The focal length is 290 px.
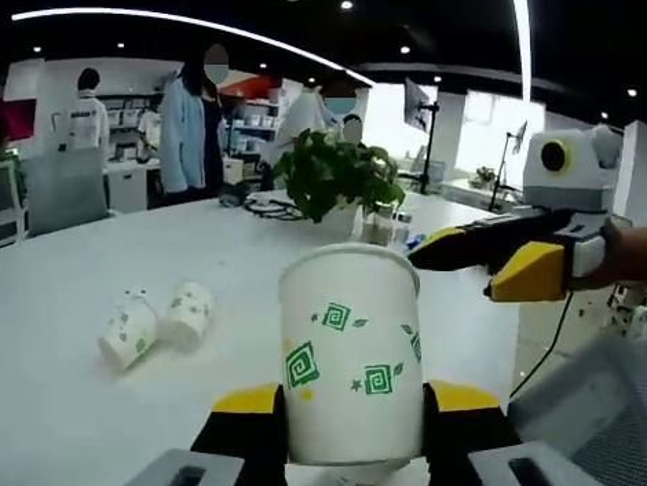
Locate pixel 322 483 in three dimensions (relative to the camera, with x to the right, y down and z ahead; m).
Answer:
(-0.007, 0.223, 0.202)

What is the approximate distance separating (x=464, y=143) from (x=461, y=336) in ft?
18.536

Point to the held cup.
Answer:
(350, 357)

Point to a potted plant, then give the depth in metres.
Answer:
[333, 176], 0.747 metres

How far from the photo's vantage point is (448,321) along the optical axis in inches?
19.15

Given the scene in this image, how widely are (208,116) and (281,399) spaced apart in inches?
62.73

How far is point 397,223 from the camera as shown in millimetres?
857

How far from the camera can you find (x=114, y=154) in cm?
375.8

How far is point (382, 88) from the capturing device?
5.675m

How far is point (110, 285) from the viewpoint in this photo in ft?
1.536

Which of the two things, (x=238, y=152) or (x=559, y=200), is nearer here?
(x=559, y=200)

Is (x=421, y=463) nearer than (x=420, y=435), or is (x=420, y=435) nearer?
(x=420, y=435)

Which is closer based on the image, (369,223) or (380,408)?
(380,408)

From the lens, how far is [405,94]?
1845 mm

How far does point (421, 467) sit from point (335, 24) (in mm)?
4935

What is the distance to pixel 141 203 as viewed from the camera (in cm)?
239.1

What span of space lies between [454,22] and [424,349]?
4.225 meters

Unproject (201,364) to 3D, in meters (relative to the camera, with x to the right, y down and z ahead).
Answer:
(-0.165, 0.158, 0.338)

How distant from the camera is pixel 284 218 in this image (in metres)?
0.995
